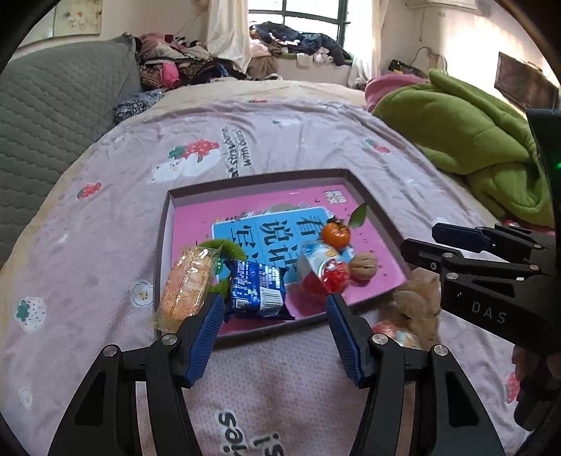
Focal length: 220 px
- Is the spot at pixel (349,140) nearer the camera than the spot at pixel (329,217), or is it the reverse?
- The spot at pixel (329,217).
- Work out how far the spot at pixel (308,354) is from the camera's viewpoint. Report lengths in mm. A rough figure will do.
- Around 185 mm.
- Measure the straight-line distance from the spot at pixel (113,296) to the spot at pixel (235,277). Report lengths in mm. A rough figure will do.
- Around 162 mm.
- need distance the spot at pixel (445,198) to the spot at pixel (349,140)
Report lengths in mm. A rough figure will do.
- Around 275 mm.
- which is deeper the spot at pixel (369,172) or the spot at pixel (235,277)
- The spot at pixel (369,172).
